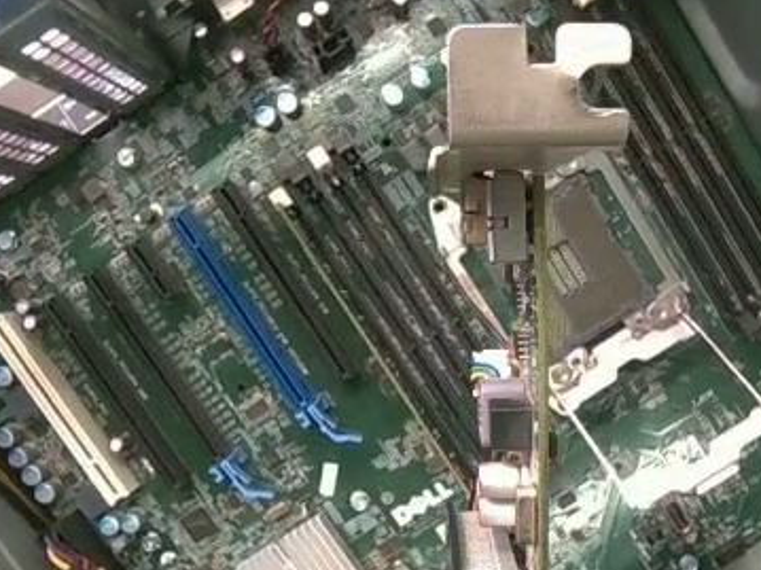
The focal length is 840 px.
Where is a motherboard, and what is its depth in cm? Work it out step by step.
Location: (229, 318)
Endpoints: (100, 532), (731, 107)
Apparent span = √((731 - 100)² + (532 - 107)²) = 761 px
True span ≈ 30.5 cm
Distance = focal length × true span / apparent span = 840 × 30.5 / 761 = 33.7 cm
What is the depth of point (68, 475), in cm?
33.8
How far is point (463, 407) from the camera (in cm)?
33.6
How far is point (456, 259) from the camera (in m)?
0.33
